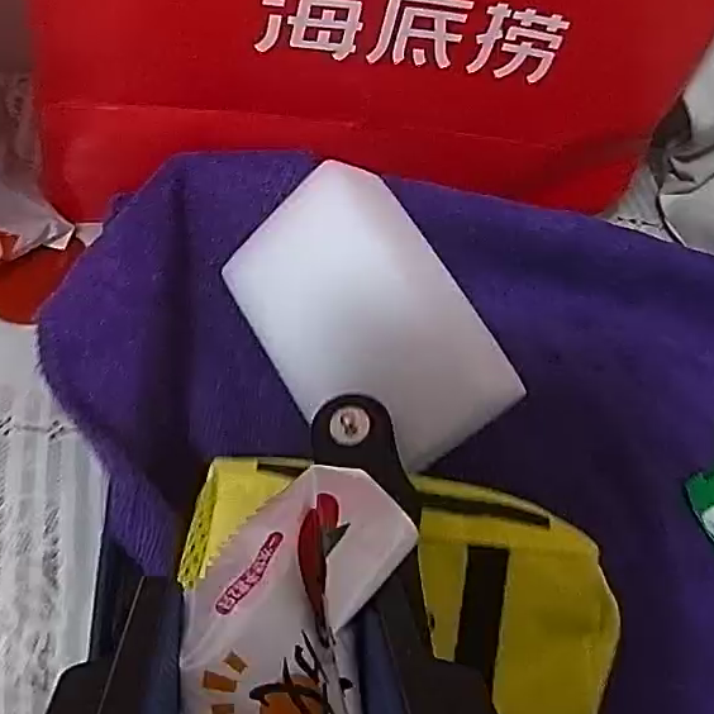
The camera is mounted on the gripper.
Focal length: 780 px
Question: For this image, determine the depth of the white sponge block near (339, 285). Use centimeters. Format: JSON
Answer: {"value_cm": 20.9}

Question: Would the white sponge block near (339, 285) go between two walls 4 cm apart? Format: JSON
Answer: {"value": false}

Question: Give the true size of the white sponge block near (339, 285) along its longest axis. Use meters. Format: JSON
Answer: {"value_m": 0.083}

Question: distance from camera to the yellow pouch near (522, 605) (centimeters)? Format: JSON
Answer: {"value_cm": 18.1}

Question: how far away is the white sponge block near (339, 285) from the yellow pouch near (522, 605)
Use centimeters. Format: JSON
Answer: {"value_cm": 9.7}

